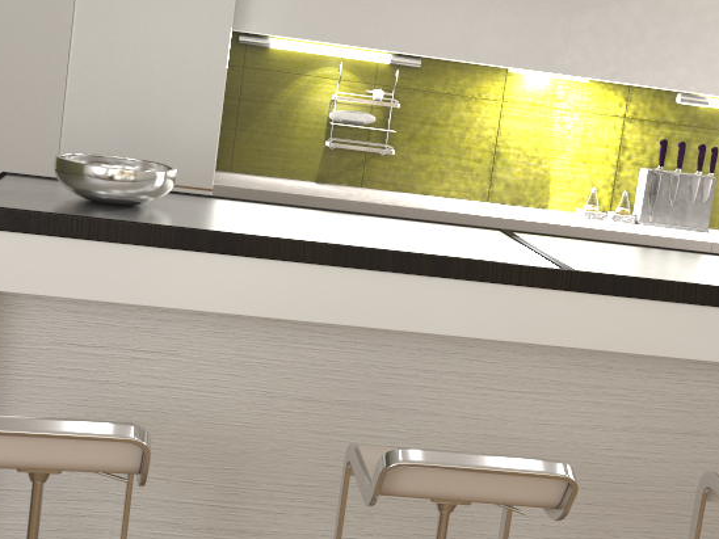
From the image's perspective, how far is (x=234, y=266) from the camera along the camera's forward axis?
277 cm

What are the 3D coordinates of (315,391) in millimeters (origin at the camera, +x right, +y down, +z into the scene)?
(-115, 319, 3075)

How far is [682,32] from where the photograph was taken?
14.2 feet

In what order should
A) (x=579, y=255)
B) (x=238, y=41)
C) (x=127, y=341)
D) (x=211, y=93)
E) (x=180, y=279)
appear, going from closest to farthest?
(x=180, y=279) < (x=127, y=341) < (x=579, y=255) < (x=211, y=93) < (x=238, y=41)

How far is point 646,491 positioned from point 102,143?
6.92 feet

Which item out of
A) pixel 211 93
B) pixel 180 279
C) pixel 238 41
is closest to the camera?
pixel 180 279

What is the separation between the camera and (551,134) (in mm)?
4689

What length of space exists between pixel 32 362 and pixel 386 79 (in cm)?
210

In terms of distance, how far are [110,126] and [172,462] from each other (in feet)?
4.62

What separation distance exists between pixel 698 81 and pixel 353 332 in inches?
81.1

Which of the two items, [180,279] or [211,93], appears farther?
[211,93]

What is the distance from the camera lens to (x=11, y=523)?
3.03 m

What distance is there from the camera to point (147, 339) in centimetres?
299

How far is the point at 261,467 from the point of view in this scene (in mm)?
3092

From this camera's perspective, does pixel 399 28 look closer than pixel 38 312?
No

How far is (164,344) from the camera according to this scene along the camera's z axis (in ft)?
9.82

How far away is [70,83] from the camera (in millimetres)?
3938

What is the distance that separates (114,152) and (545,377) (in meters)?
1.73

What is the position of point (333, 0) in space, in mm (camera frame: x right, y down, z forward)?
(-92, -967, 4137)

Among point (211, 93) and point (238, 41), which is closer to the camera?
point (211, 93)

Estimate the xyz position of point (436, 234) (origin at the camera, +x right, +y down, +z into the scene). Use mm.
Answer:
(214, -100, 3245)

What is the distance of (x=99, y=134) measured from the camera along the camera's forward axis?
399 cm

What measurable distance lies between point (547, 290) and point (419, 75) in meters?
1.88
